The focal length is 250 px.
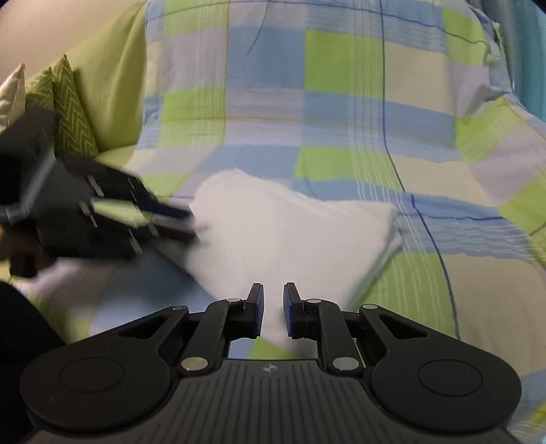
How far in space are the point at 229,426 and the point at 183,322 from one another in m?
0.046

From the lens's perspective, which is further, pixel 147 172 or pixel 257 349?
pixel 147 172

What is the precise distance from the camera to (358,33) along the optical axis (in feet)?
1.283

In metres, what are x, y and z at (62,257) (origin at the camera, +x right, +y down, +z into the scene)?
(-0.147, 0.021, 0.133)

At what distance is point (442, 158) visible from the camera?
0.398 m

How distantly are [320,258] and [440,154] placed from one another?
0.398 m

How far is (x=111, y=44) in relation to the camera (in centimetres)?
46.1

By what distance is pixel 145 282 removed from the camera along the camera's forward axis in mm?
227

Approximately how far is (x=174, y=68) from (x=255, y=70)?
0.193 m

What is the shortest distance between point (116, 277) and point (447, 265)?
345 mm

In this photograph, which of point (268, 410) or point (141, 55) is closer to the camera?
point (268, 410)

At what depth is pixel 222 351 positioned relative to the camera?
63mm

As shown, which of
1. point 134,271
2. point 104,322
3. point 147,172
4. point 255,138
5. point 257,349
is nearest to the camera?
point 257,349

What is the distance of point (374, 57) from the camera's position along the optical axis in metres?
0.410

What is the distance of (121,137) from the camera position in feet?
2.096

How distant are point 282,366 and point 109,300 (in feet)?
0.746

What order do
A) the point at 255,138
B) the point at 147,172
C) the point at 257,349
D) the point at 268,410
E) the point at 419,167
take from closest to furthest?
the point at 268,410, the point at 257,349, the point at 419,167, the point at 147,172, the point at 255,138

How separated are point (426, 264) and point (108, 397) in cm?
25.8

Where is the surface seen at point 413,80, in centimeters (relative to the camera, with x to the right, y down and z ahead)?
(30.6, -31.3, 40.3)

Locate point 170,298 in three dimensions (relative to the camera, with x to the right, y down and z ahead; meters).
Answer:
(-0.091, 0.065, 0.213)

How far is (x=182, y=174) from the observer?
0.417 metres

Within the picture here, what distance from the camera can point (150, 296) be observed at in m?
0.215

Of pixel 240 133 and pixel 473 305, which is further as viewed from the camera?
pixel 240 133
